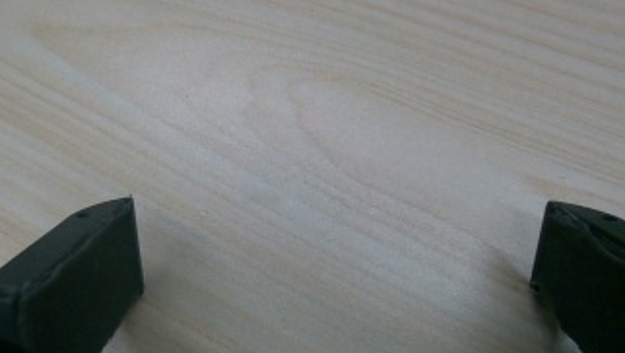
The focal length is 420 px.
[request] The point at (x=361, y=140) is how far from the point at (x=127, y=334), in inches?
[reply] 3.0 in
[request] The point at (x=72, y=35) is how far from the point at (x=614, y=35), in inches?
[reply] 6.9 in
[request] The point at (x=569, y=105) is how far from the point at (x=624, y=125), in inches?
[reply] 0.6 in
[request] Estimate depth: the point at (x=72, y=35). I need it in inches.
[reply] 5.3 in
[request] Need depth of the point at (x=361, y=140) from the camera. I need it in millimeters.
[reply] 118 mm
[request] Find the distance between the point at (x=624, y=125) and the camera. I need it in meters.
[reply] 0.124 m
